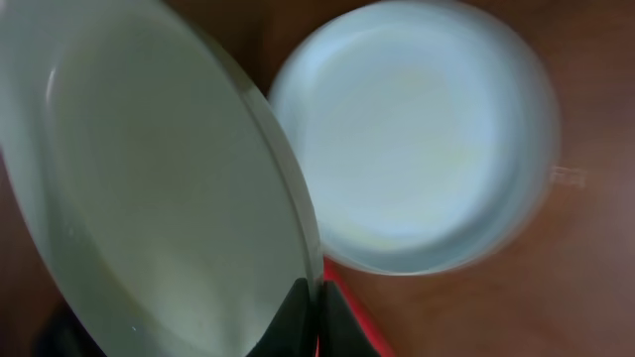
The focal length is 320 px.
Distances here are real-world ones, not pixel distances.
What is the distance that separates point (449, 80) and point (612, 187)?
11.1cm

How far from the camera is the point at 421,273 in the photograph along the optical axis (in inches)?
8.97

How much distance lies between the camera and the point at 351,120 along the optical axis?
24.5cm

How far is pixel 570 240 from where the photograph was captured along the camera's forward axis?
7.73 inches

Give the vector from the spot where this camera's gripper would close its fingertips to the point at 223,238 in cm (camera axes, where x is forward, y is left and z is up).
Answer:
(5.6, 4.2, 0.6)

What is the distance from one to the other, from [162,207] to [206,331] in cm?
6.8

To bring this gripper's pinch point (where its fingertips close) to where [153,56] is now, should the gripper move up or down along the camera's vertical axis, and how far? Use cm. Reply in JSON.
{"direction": "up", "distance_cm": 8.7}

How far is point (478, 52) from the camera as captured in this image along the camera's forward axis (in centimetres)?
19.9

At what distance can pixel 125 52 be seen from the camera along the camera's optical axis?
0.140 m

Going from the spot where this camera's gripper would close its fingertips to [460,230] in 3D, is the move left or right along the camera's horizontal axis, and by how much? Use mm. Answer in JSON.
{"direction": "right", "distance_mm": 101}

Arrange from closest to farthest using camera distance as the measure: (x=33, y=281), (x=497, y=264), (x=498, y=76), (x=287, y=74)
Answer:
(x=498, y=76)
(x=497, y=264)
(x=287, y=74)
(x=33, y=281)

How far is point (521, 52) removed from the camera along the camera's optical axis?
0.190 meters

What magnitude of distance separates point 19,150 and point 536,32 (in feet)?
0.976

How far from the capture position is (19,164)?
175mm

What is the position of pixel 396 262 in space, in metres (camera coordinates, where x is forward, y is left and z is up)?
(0.236, -0.060, -0.063)

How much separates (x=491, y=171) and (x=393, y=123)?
7.2 cm

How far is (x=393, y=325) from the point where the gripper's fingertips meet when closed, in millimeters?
202

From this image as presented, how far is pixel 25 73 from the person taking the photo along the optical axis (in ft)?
0.508

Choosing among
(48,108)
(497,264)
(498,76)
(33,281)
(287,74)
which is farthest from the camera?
(33,281)

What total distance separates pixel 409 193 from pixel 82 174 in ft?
0.671

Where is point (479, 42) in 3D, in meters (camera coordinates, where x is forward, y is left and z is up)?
(0.198, -0.103, 0.084)

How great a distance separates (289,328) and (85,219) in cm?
17.0

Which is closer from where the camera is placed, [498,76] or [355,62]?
[498,76]

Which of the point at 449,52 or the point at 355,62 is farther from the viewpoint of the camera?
the point at 355,62

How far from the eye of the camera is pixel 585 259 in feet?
0.638

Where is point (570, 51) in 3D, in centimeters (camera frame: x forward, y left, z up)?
(18.0, -14.4, 7.1)

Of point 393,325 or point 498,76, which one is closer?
point 498,76
